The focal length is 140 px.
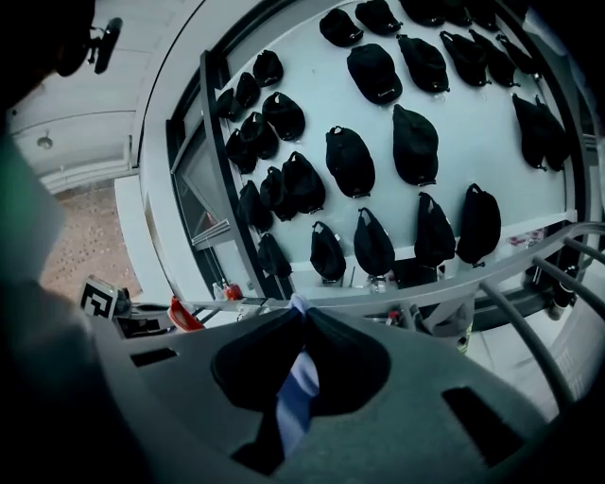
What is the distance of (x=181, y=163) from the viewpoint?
3.238ft

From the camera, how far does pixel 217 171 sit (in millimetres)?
654

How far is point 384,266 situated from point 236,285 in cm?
127.9

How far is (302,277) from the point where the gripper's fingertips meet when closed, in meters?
0.68

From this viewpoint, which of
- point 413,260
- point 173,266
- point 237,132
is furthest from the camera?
point 173,266

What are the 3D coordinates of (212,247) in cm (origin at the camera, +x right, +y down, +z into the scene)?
(-98.3, 10.6, 136.6)

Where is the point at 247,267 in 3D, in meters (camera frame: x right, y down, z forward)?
(-0.321, 0.173, 0.760)

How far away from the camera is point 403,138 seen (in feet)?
0.95

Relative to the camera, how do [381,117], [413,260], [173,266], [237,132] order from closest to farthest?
1. [381,117]
2. [413,260]
3. [237,132]
4. [173,266]

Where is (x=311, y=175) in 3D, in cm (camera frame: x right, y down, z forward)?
(2.6, -22.3, 48.7)

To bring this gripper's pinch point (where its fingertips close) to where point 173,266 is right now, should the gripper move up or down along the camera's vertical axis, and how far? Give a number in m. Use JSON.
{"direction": "down", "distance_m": 0.218}

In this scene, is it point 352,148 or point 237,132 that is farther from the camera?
point 237,132

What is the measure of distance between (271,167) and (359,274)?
2.033 feet

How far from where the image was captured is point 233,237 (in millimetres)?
810

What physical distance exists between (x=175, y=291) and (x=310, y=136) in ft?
5.36

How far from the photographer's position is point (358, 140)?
363mm

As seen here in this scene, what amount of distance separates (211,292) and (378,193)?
1669 mm

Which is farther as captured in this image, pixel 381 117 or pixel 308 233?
pixel 308 233

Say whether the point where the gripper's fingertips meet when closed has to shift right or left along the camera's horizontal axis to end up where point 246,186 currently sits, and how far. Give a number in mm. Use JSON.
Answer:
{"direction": "left", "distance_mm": 283}

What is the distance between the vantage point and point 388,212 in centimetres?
45.3

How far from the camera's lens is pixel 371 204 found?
475mm

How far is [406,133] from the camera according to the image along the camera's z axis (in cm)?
27.7

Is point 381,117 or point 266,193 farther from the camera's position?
point 266,193

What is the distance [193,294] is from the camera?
1145 millimetres

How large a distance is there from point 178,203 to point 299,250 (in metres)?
1.35

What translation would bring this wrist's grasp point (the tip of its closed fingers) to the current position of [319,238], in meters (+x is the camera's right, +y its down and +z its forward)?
(0.070, -0.047, 0.461)

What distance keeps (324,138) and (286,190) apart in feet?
0.83
